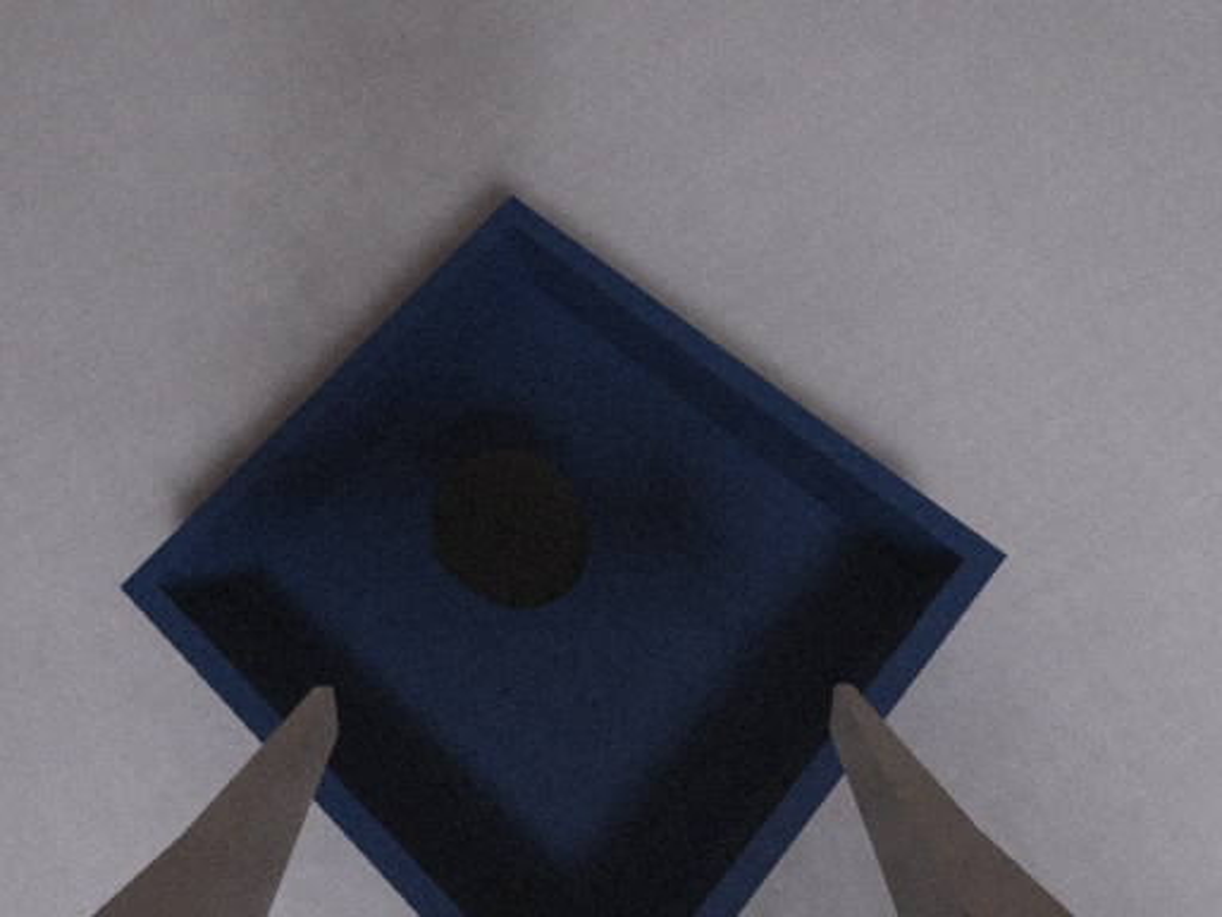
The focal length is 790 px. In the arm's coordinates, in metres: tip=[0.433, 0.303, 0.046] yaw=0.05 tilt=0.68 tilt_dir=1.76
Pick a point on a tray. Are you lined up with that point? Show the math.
Tray: at (605, 679)
Where the gripper would land if lowered straight down: (615, 707)
Error right in the image ≈ -0.003 m
Error up in the image ≈ 0.007 m
Image right, in the arm's axes = (cos(yaw), sin(yaw)) = (cos(0.05), sin(0.05)) = (0.999, 0.050)
Image up, in the arm's axes = (-sin(yaw), cos(yaw)) = (-0.050, 0.999)
Move = error right × image right + error up × image up = -0.003 × (0.999, 0.050) + 0.007 × (-0.050, 0.999) = (-0.003, 0.007) m
New position = tip + move = (0.433, 0.303) + (-0.003, 0.007) = (0.430, 0.310) m
Length of the move = √((-0.003)² + 0.007²) = 0.008 m
Lined up (within 0.02 m)? 0.008 < 0.02, so yes
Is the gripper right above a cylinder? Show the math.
Cylinder: at (511, 528)
Where the gripper would land if lowered straight down: (615, 707)
Error right in the image ≈ -0.025 m
Error up in the image ≈ 0.046 m
Image right, in the arm's axes = (cos(yaw), sin(yaw)) = (cos(0.05), sin(0.05)) = (0.999, 0.050)
Image up, in the arm's axes = (-sin(yaw), cos(yaw)) = (-0.050, 0.999)
Move = error right × image right + error up × image up = -0.025 × (0.999, 0.050) + 0.046 × (-0.050, 0.999) = (-0.027, 0.045) m
New position = tip + move = (0.433, 0.303) + (-0.027, 0.045) = (0.406, 0.348) m
Length of the move = √((-0.027)² + 0.045²) = 0.052 m
Lined up (within 0.02 m)? 0.052 ≥ 0.02, so no
